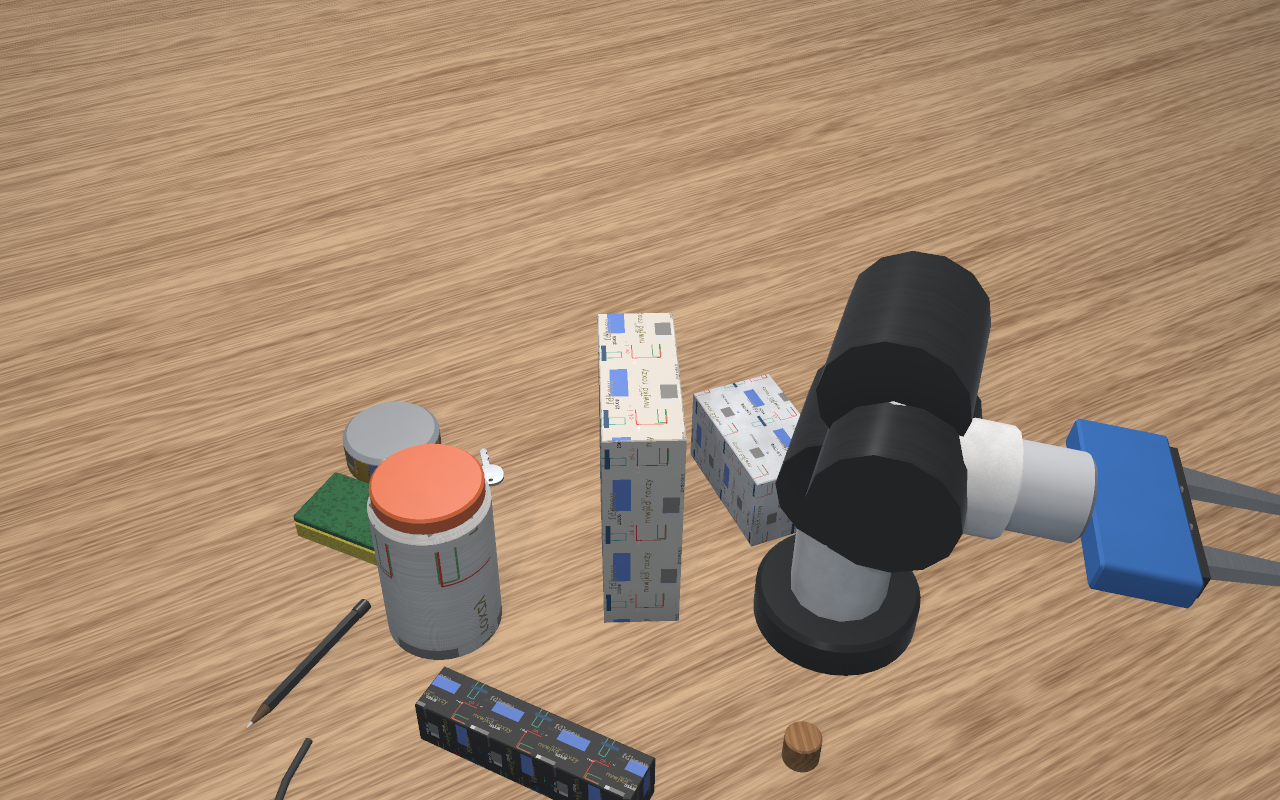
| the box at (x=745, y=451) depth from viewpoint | 102.8 cm. |
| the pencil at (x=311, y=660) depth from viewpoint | 93.9 cm. |
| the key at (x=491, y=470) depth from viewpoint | 110.9 cm. |
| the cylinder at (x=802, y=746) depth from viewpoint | 86.6 cm. |
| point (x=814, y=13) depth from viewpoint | 189.7 cm. |
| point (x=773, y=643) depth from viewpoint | 95.5 cm. |
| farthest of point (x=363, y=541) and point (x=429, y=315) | Point (x=429, y=315). |
